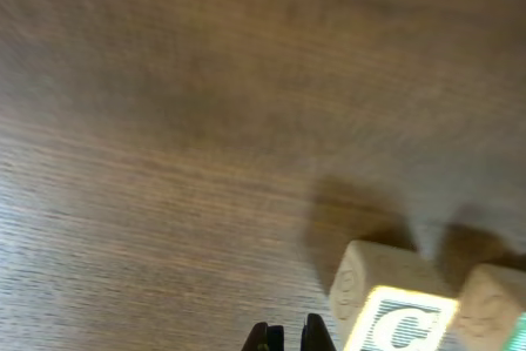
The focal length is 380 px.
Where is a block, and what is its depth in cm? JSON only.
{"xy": [392, 302], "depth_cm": 11.9}
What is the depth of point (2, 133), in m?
0.122
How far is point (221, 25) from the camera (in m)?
0.114
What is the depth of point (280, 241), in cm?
14.2
